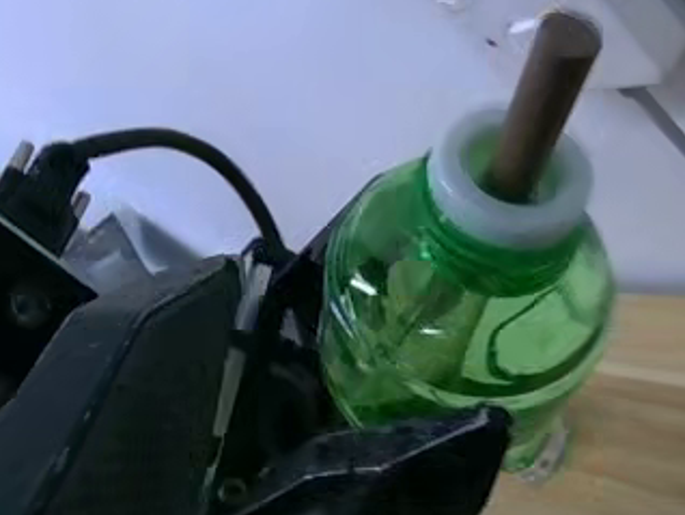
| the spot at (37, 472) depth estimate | 0.065 m. |
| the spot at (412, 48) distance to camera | 0.421 m. |
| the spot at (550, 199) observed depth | 0.111 m. |
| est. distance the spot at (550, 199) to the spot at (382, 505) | 0.052 m. |
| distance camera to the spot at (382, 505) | 0.129 m. |
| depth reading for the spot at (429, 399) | 0.134 m. |
